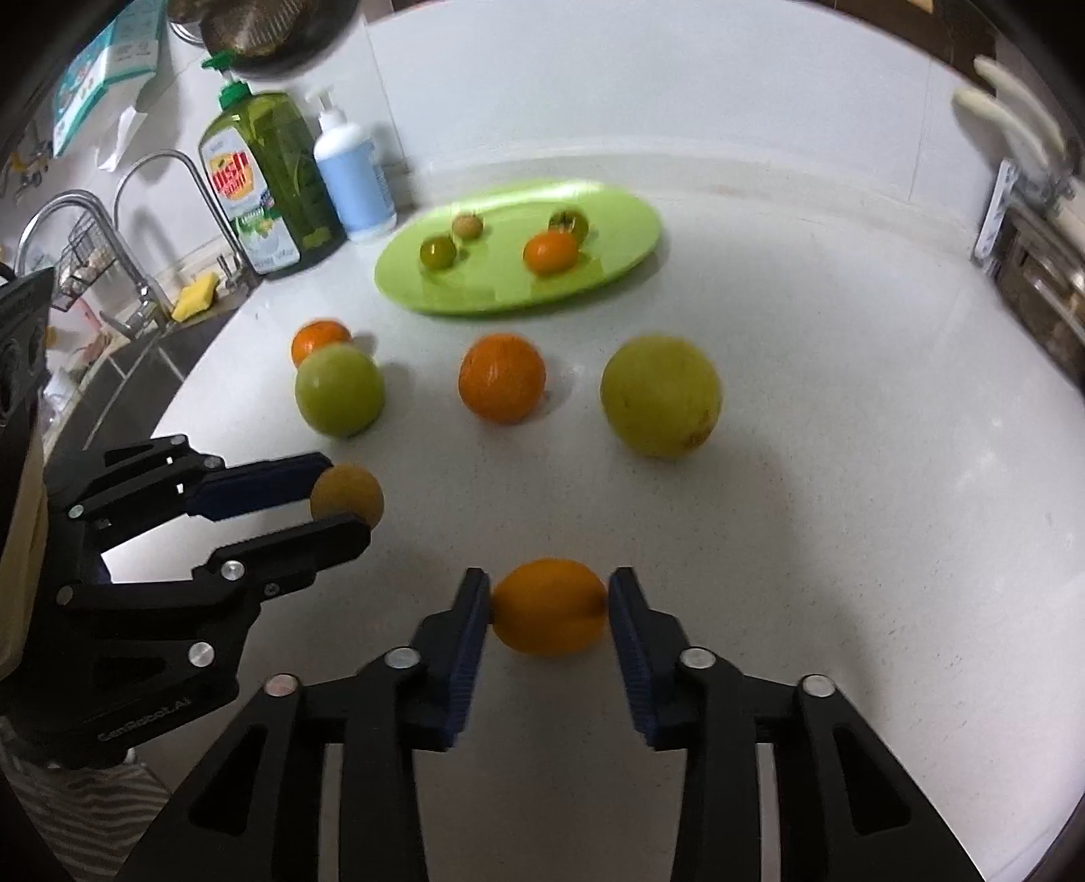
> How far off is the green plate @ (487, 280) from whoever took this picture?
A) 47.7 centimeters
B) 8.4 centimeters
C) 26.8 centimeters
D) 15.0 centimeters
C) 26.8 centimeters
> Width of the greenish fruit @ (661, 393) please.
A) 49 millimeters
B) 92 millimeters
A) 49 millimeters
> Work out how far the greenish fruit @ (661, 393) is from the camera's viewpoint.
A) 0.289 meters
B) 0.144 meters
B) 0.144 meters
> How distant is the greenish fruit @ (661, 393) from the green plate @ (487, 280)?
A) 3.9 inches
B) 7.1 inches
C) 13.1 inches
B) 7.1 inches
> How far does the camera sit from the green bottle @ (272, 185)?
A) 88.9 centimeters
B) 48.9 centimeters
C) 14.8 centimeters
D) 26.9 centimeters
D) 26.9 centimeters
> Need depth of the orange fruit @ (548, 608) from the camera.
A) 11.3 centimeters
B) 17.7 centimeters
A) 11.3 centimeters
